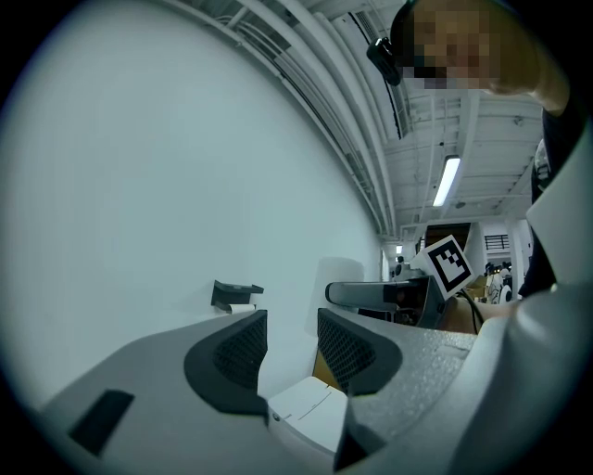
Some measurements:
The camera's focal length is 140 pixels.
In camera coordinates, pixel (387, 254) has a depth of 6087 mm.
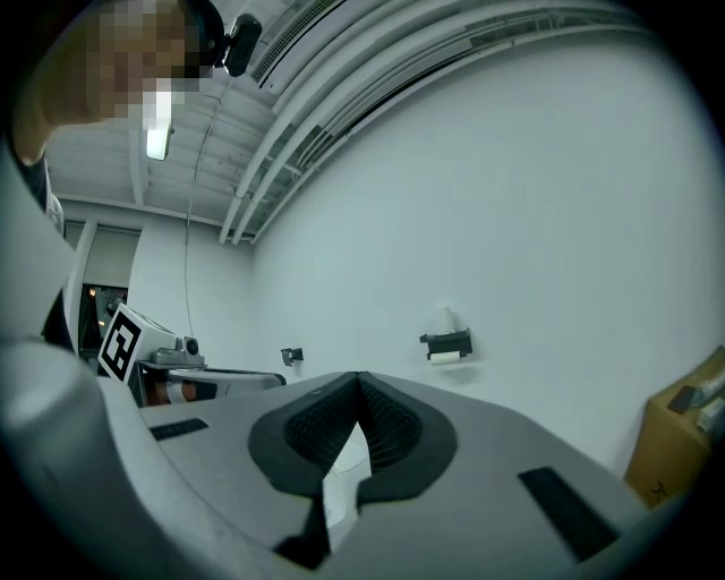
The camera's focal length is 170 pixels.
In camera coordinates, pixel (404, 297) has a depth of 792 mm.
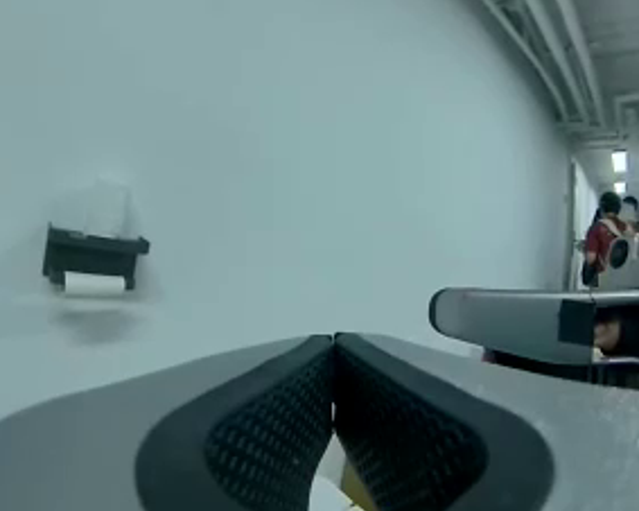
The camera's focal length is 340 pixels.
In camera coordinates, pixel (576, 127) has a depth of 3248 mm.
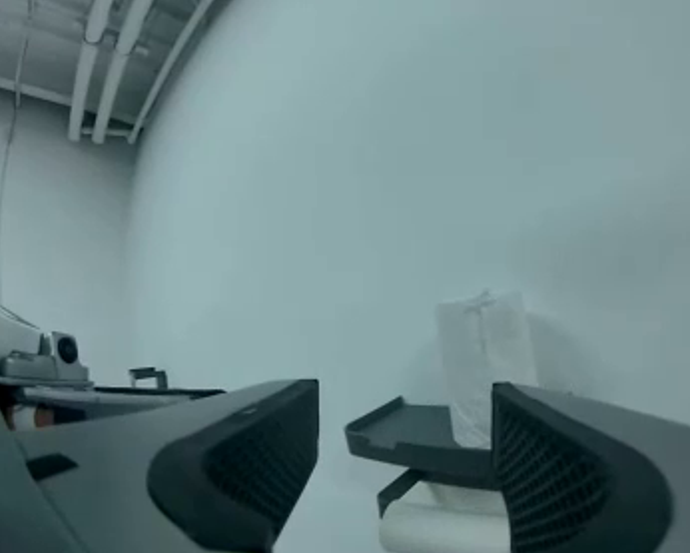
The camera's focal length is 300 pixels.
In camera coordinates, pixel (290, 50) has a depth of 551 mm.
